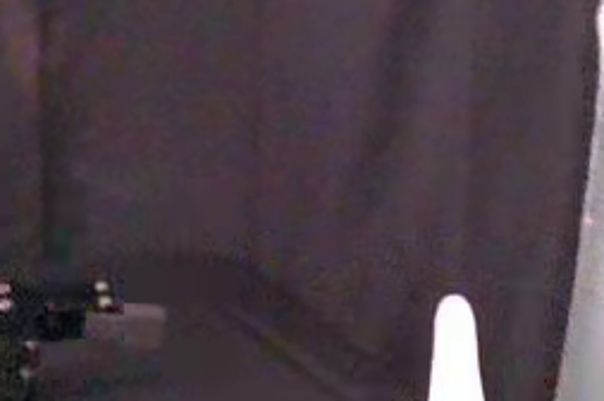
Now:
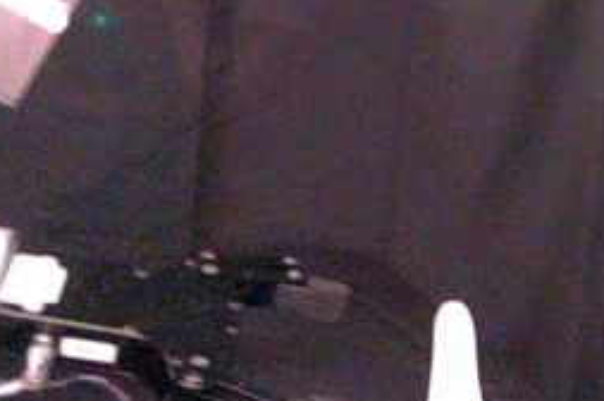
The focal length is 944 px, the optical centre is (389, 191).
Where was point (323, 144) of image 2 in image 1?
[177, 147]
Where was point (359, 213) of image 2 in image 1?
[222, 217]
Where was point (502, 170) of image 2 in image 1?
[368, 161]
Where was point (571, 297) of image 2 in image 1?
[450, 286]
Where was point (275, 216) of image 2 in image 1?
[132, 227]
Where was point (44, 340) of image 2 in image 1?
out of view
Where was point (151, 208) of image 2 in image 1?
out of view
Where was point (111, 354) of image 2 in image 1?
out of view
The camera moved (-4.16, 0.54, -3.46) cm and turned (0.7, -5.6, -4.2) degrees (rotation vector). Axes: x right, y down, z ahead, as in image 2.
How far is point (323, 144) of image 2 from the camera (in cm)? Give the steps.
In image 1: (177, 147)
Lens distortion: small
Corrected for the turn = (177, 147) rotated by (-0.7, 5.6, 4.2) degrees = (275, 147)
Shift in x = 275 - 323 = -48 px
Pixels from centre = 275 - 389 = -114 px
Depth = (focal length × move right - pixels from centre × move ahead) / shift = (944 × (-4.16) - (-114) × (-3.46)) / (-48) = (-3927.04 - 394.44) / (-48) = -4321.48 / (-48) = 90.0 cm
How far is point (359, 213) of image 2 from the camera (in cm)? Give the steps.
In image 1: (222, 217)
Lens distortion: small
Corrected for the turn = (222, 217) rotated by (-0.7, 5.6, 4.2) degrees = (314, 219)
Shift in x = 314 - 359 = -45 px
Pixels from centre = 314 - 389 = -75 px
Depth = (focal length × move right - pixels from centre × move ahead) / shift = (944 × (-4.16) - (-75) × (-3.46)) / (-45) = (-3927.04 - 259.5) / (-45) = -4186.54 / (-45) = 93.0 cm
